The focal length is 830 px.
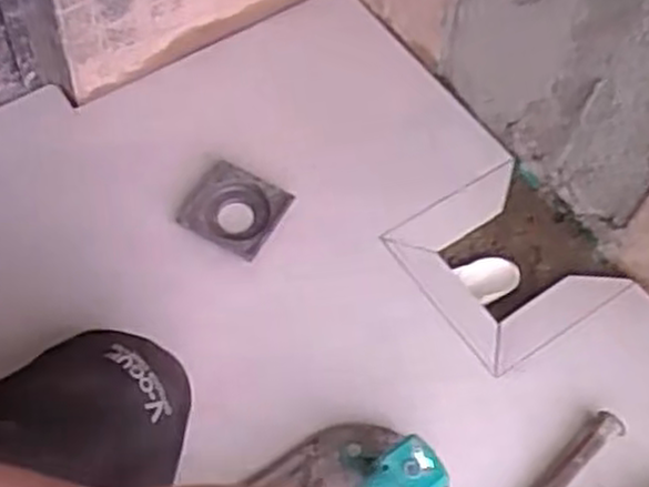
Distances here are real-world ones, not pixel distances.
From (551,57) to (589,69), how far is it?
0.052 m

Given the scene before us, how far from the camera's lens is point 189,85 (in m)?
1.007

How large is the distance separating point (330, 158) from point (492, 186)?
190mm

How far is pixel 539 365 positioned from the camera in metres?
0.877

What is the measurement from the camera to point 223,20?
3.324ft

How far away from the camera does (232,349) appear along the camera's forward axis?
2.779 ft

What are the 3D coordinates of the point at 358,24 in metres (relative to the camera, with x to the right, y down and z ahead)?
(0.043, -0.284, 1.079)

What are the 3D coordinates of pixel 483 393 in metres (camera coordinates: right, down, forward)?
(0.156, 0.149, 0.857)

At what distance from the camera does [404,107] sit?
1014mm

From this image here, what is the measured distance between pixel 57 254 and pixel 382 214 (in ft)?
1.179

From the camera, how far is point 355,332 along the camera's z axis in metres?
0.873

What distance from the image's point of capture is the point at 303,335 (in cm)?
86.3

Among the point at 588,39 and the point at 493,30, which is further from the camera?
the point at 493,30

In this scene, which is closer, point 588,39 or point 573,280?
point 588,39

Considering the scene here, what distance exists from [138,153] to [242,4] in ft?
0.763

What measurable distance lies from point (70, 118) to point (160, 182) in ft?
0.459

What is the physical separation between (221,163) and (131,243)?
13.9 centimetres

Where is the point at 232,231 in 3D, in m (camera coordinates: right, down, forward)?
(-0.104, -0.014, 0.924)

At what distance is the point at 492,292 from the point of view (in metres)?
0.950

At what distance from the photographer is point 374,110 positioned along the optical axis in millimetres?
1009
